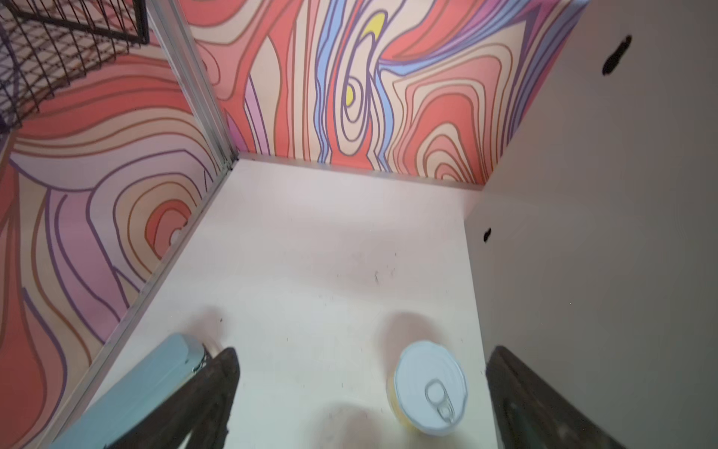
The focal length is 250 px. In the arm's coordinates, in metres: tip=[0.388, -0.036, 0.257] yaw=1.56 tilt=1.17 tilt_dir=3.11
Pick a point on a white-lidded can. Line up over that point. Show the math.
White-lidded can: pixel (427, 382)
Spot straight below the gripper: (345, 421)
Offset right in the image ≈ 0.081 m
Offset up in the image ≈ 0.026 m
Image right, in the arm's axes = (cos(yaw), sin(yaw)) = (cos(1.56), sin(1.56)) = (0.011, 1.000)
Image up, in the arm's axes = (-sin(yaw), cos(yaw)) = (-1.000, 0.011)
Move = offset right × image right + offset up × image up = 0.081 × (0.011, 1.000) + 0.026 × (-1.000, 0.011) = (-0.025, 0.081) m
New position = tip + move = (0.388, -0.036) + (-0.025, 0.081) = (0.363, 0.045) m
Distance to move = √((-0.025)² + 0.081²) = 0.085 m
Lined up to begin with (within 0.02 m)? 0.085 ≥ 0.02, so no
